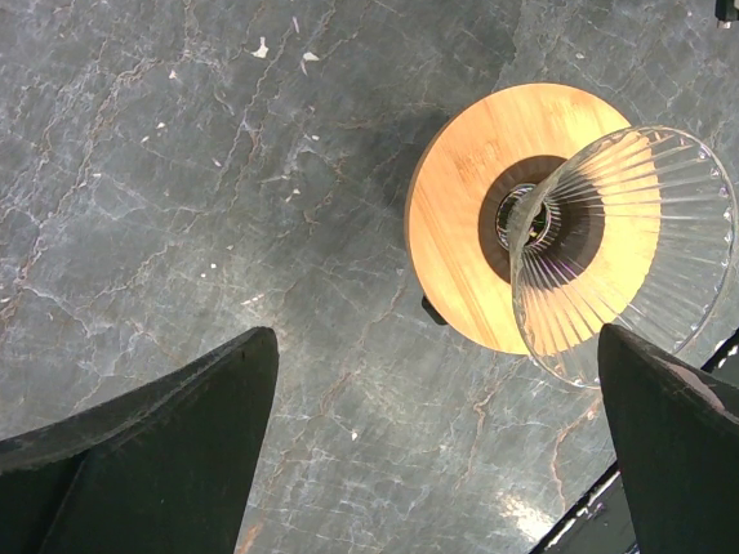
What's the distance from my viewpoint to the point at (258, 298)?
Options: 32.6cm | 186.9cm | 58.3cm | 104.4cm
32.6cm
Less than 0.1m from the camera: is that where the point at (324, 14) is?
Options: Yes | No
No
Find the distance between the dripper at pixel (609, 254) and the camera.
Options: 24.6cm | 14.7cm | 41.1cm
24.6cm
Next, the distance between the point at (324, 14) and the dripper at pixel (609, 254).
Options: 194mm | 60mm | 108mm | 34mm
194mm
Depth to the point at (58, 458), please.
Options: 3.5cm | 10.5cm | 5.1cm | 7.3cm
7.3cm
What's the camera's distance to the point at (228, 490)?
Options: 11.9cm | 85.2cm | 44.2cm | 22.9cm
11.9cm
